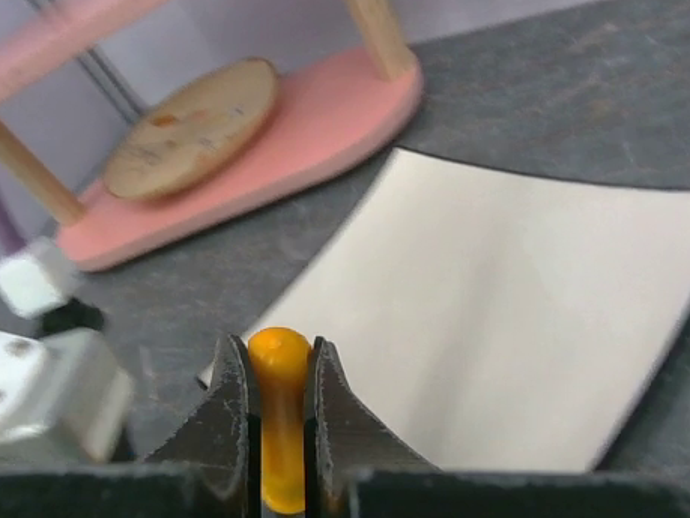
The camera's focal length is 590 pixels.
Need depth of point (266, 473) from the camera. About 15.4 cm.
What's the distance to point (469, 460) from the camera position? About 25.7 cm.
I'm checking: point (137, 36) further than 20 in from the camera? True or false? True.
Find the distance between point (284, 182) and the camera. About 46.1 cm.
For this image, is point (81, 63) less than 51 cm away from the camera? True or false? False.
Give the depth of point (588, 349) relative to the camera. About 26.9 cm.
